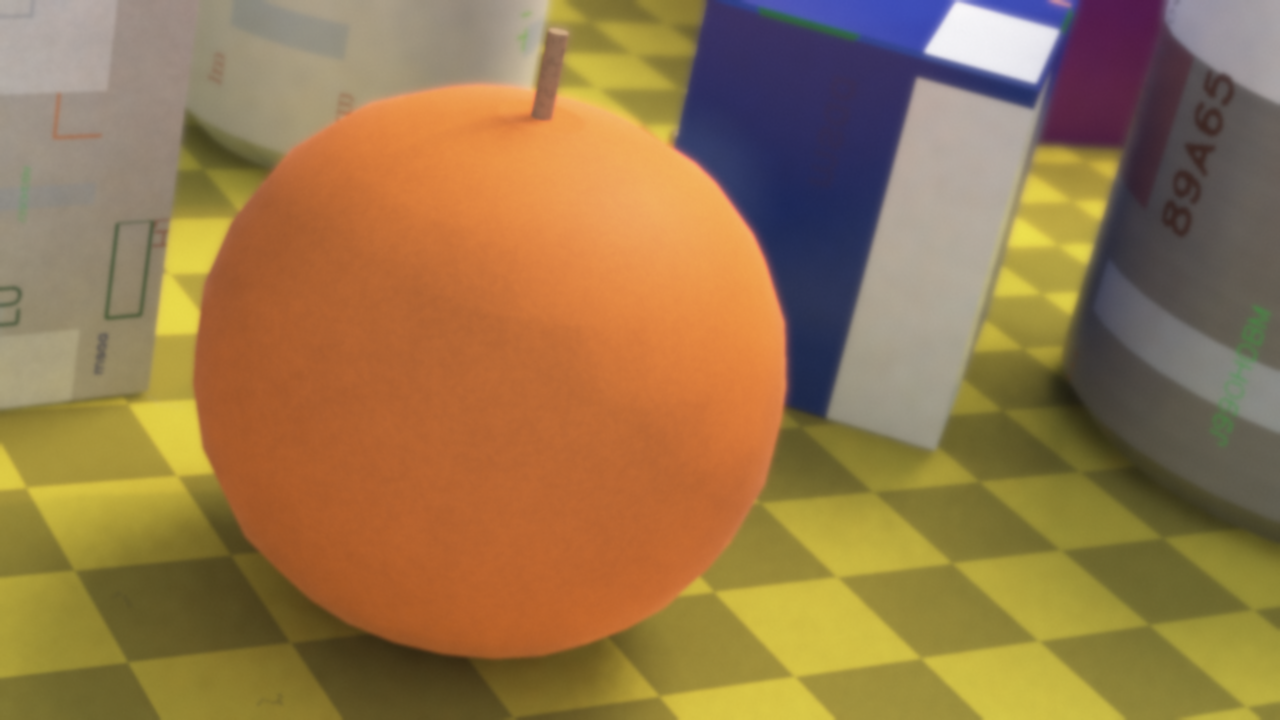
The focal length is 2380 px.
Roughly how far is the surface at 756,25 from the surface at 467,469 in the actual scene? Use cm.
The straight-line distance between the surface at 756,25 and the surface at 467,469 is 11.7 cm.

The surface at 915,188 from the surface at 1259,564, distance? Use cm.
From the surface at 915,188 to the surface at 1259,564 it is 7.5 cm.

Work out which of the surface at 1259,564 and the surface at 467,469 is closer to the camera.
Of the two, the surface at 1259,564 and the surface at 467,469, the one nearest the camera is the surface at 467,469.

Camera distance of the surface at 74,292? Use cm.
The surface at 74,292 appears at a camera distance of 31.0 cm.

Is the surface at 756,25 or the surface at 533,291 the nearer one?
Between the surface at 756,25 and the surface at 533,291, the lens is nearest to the surface at 533,291.

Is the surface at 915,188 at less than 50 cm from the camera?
Yes

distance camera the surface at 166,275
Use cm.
Judging by eye, the surface at 166,275 is 36.0 cm from the camera.

